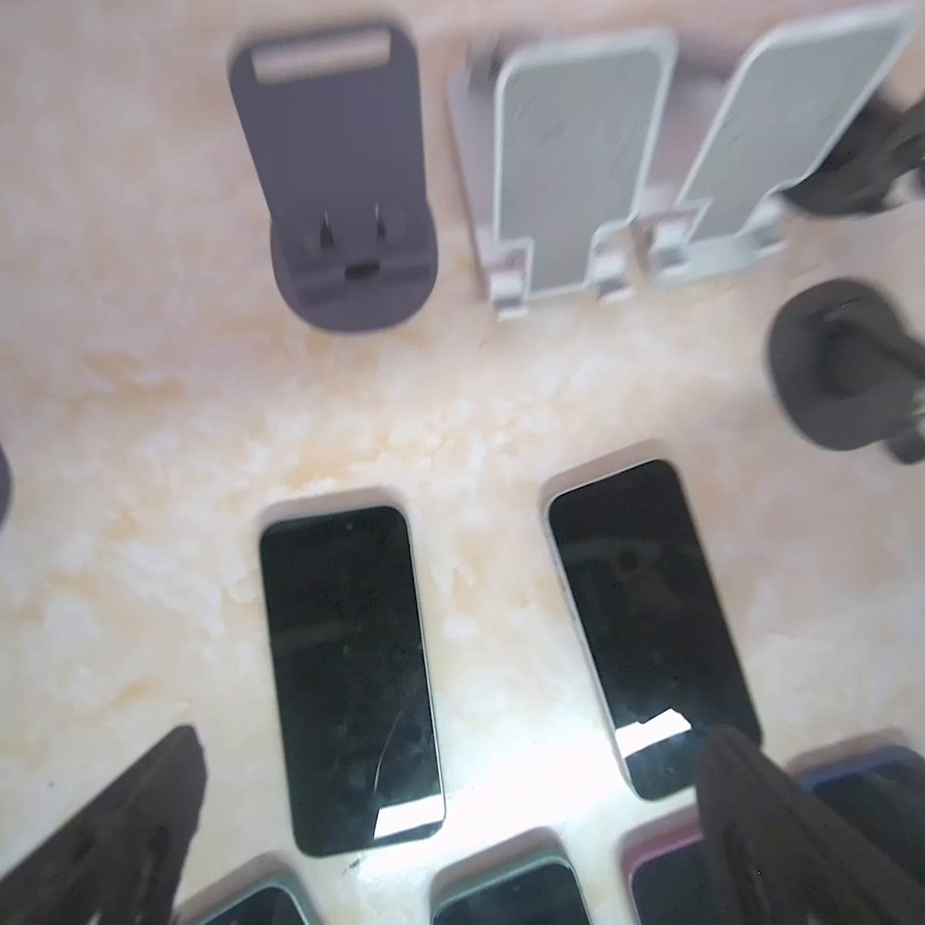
Tell me whether the black phone at pixel <532, 894> is left or right of the end effector.
right
Advance the TCP 3 cm along its approach direction: would it remain short of the black phone at pixel <532, 894>? Reply YES or NO.
YES
